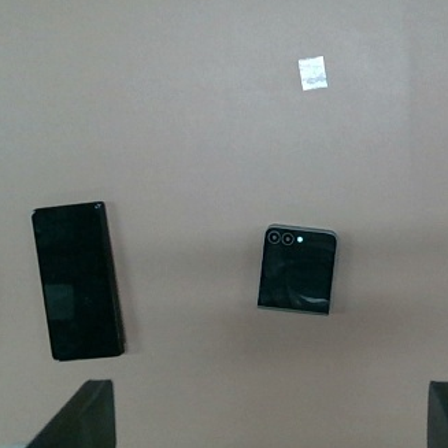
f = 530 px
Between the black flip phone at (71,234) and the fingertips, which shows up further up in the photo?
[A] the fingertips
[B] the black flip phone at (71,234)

[B] the black flip phone at (71,234)

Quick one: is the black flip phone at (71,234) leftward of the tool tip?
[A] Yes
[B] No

[A] Yes

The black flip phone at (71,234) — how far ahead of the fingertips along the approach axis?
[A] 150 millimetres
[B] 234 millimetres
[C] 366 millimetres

[C] 366 millimetres

